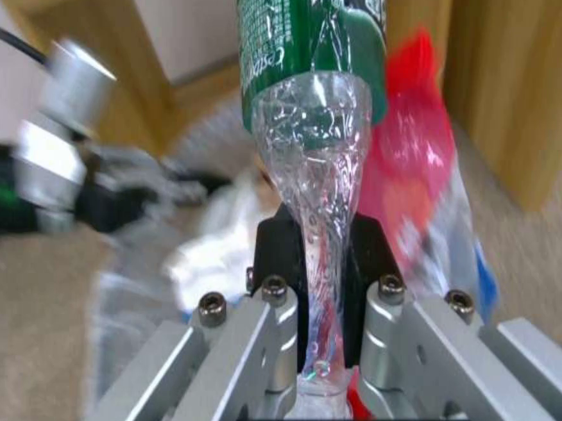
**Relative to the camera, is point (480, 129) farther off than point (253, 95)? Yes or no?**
yes

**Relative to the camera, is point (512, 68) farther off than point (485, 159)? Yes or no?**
no

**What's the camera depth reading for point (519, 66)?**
48.3 cm

